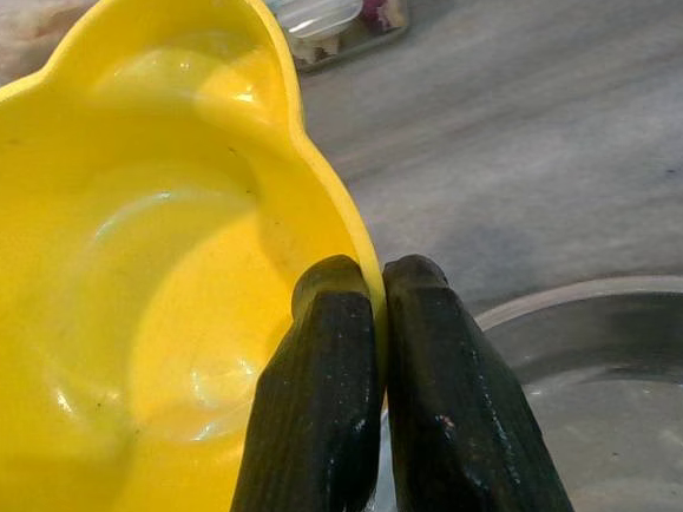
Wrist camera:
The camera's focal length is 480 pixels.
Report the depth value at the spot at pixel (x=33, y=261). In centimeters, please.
From the look of it, the spot at pixel (x=33, y=261) is 13.3 cm from the camera.

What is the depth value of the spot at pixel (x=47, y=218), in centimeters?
The spot at pixel (x=47, y=218) lies at roughly 13.1 cm from the camera.

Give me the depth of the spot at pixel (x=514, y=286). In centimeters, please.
The spot at pixel (x=514, y=286) has a depth from the camera of 18.0 cm.

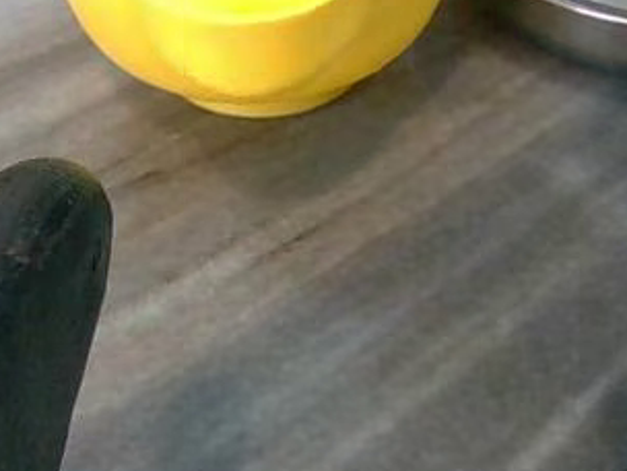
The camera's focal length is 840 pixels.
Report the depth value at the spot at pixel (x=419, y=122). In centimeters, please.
From the look of it, the spot at pixel (x=419, y=122) is 22.3 cm from the camera.

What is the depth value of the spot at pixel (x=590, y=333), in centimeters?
The spot at pixel (x=590, y=333) lies at roughly 17.3 cm from the camera.

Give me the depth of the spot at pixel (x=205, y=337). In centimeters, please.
The spot at pixel (x=205, y=337) has a depth from the camera of 17.6 cm.

